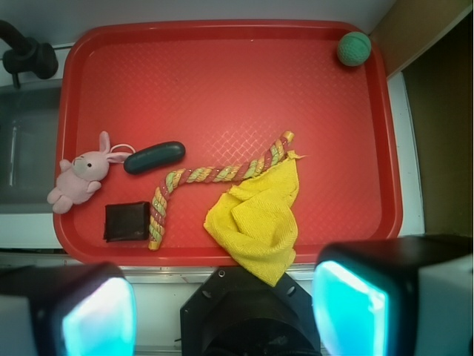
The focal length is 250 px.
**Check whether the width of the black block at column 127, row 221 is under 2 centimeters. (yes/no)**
No.

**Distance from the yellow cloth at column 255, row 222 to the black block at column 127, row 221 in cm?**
13.8 centimeters.

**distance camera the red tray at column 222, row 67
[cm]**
29.8 centimeters.

